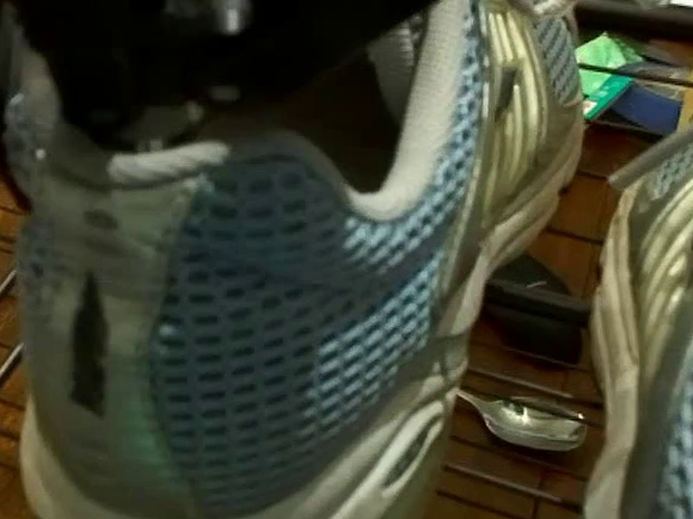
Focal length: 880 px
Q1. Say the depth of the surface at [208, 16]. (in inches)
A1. Along the camera's viewing axis, the surface at [208, 16] is 4.6 inches out.

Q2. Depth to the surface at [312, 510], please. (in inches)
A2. The distance from the camera to the surface at [312, 510] comes out to 6.4 inches.

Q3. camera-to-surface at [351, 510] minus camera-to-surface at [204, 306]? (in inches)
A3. With the surface at [204, 306] set to zero depth, the surface at [351, 510] sits at 1.3 inches.

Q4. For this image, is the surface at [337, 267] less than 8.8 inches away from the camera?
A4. Yes.

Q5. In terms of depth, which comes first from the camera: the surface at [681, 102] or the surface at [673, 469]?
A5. The surface at [681, 102] and the surface at [673, 469] differ in depth, and the closer of them is the surface at [673, 469].

